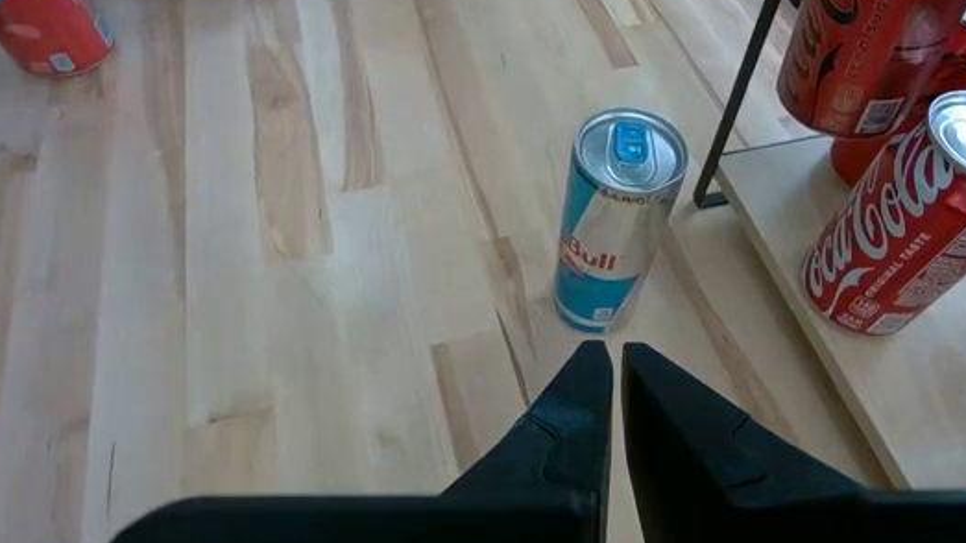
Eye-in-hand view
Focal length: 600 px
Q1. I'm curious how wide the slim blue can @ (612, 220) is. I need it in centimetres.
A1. 4.8 cm or so.

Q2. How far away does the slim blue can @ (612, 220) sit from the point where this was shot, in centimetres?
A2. It's 27.3 cm away.

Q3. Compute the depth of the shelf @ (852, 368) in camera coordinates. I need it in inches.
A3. Maybe 12.5 in.

